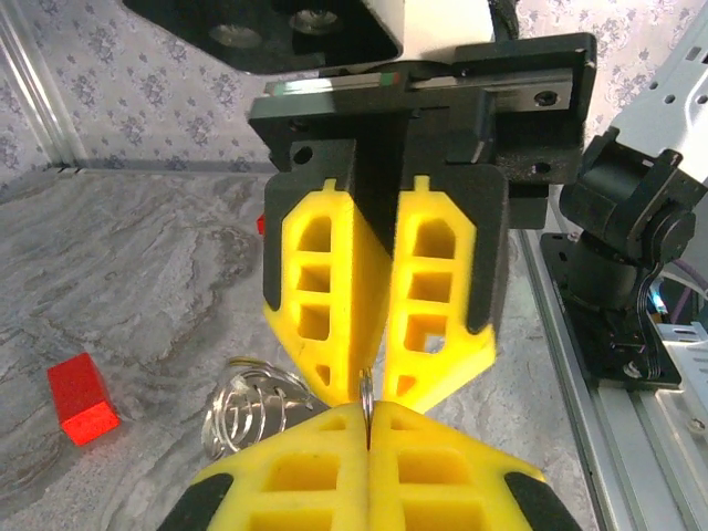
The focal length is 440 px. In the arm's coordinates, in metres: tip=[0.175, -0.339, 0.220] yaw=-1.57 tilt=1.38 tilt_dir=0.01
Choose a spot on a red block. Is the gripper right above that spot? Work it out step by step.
Red block: pixel (83, 396)
Going straight down, the gripper lands: below the image
Offset right in the image ≈ -0.208 m
Offset up in the image ≈ 0.136 m
Image right, in the arm's axes = (cos(yaw), sin(yaw)) = (cos(-1.57), sin(-1.57)) = (0.001, -1.000)
Image up, in the arm's axes = (-sin(yaw), cos(yaw)) = (1.000, 0.001)
Move = offset right × image right + offset up × image up = -0.208 × (0.001, -1.000) + 0.136 × (1.000, 0.001) = (0.136, 0.208) m
Goal = tip + move = (0.175, -0.339) + (0.136, 0.208) = (0.311, -0.131) m
Length of the move = √(0.136² + 0.208²) = 0.249 m
Lined up (within 0.02 m)? 0.249 ≥ 0.02, so no
